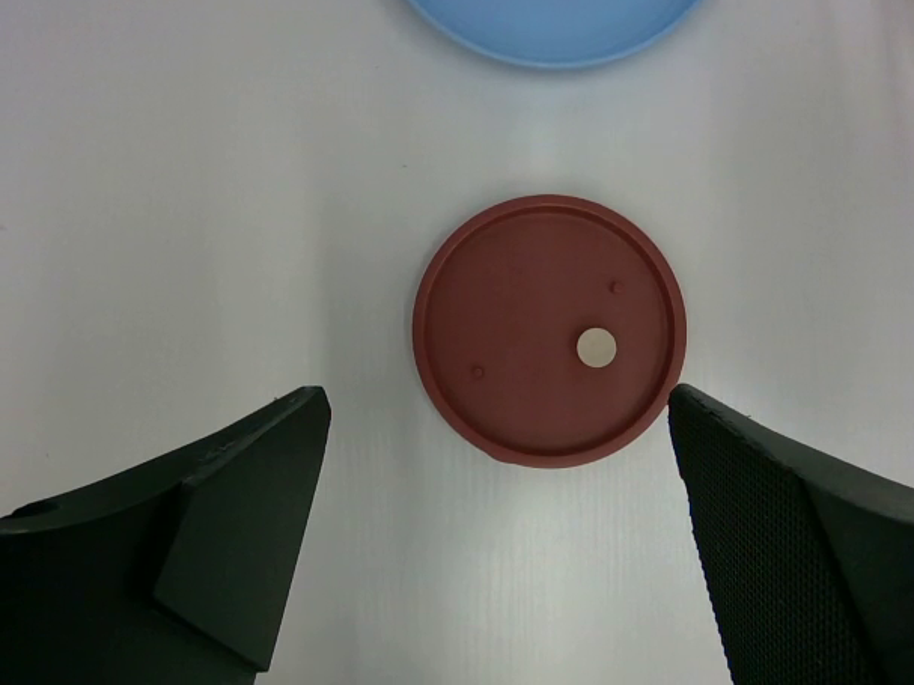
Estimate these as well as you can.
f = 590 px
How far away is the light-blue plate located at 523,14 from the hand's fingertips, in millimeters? The gap is 266 millimeters.
